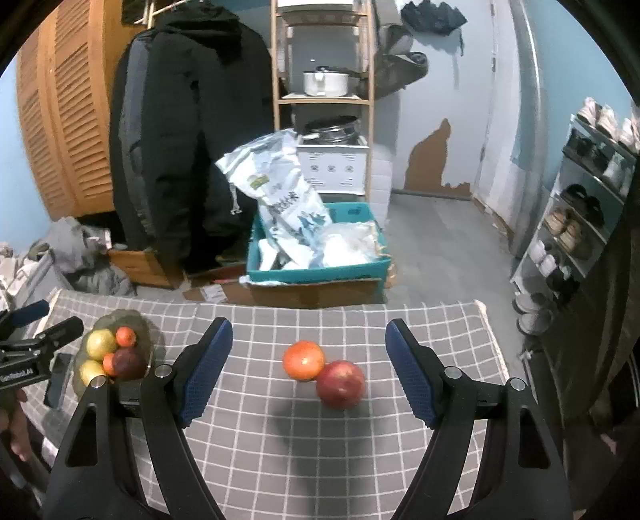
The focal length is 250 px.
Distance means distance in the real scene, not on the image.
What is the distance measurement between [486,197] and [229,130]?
67.93 inches

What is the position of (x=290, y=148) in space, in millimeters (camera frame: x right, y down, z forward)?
(-52, -295, 612)

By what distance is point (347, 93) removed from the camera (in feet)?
2.238

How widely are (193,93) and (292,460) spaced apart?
2.590 ft

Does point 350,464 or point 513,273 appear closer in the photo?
point 350,464

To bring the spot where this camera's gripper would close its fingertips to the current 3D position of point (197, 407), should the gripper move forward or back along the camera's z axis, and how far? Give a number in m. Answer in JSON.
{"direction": "back", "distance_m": 0.063}

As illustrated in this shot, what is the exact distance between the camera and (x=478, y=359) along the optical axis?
339 mm

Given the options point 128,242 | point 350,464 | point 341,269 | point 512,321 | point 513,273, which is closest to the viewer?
point 350,464

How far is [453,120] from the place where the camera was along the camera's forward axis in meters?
1.222

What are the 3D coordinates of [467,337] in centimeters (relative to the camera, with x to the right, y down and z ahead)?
(29.3, 14.7, 37.5)

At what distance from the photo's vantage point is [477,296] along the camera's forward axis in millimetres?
916

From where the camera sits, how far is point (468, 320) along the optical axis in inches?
15.51

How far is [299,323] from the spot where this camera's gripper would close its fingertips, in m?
0.308

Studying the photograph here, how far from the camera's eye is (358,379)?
311 millimetres

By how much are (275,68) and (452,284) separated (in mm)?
1096

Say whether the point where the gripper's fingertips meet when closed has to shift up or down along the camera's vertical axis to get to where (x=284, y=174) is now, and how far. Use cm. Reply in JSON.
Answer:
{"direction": "up", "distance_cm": 26.2}

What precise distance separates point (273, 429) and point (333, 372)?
131mm

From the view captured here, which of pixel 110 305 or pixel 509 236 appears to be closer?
pixel 110 305

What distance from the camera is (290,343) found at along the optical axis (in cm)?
41.3

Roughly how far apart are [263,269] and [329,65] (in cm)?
83.5

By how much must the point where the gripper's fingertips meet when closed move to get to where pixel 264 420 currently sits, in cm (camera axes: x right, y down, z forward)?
(-7.0, 21.0, 18.5)

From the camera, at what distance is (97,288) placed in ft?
2.481

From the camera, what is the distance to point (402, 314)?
431mm

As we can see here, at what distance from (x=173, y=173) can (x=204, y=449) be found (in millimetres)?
589

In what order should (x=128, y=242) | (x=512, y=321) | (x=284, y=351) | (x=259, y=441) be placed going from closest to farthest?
1. (x=259, y=441)
2. (x=284, y=351)
3. (x=128, y=242)
4. (x=512, y=321)

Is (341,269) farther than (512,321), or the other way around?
(512,321)

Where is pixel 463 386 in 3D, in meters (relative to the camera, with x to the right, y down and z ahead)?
(0.051, 0.042, 0.062)
